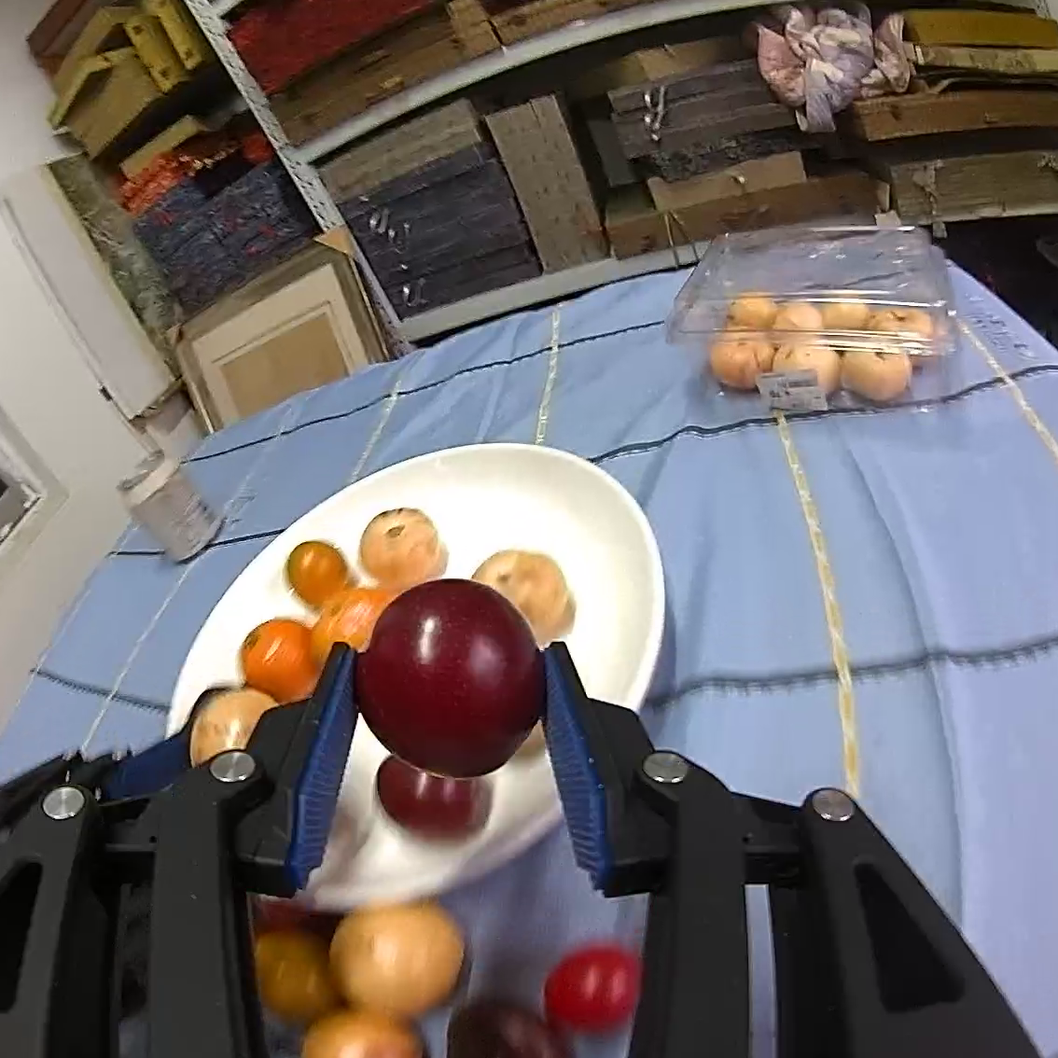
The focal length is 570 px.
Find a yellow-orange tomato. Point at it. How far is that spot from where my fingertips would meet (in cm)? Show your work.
Where the fingertips would meet: at (450, 675), depth ≈ 12.9 cm
Yellow-orange tomato: at (317, 570), depth ≈ 31.3 cm
Forward = object depth - fingertip depth = 31.3 - 12.9 = 18.4 cm
Right of the fingertips ≈ -7.3 cm
Down from the fingertips ≈ -0.7 cm
Distance = √(forward² + right² + down²) = √(18.4² + (-7.3)² + (-0.7)²) = 19.8 cm
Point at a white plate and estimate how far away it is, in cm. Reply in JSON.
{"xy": [504, 494], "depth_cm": 31.6}
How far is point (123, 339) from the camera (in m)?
1.388
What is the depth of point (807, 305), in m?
0.284
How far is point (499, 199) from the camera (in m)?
1.123
